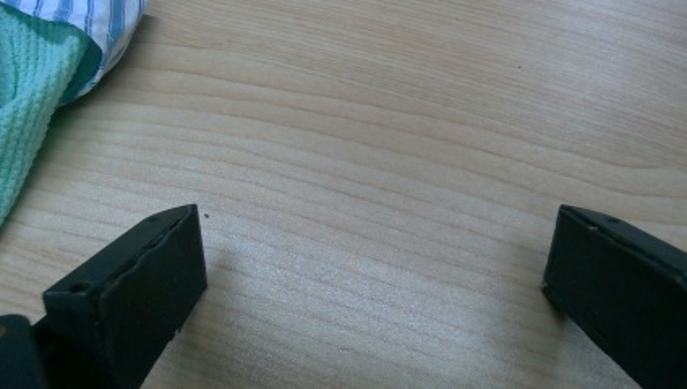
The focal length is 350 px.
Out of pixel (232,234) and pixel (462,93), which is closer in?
pixel (232,234)
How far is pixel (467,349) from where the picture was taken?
approx. 8.6 centimeters
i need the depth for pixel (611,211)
approx. 10.4 centimeters
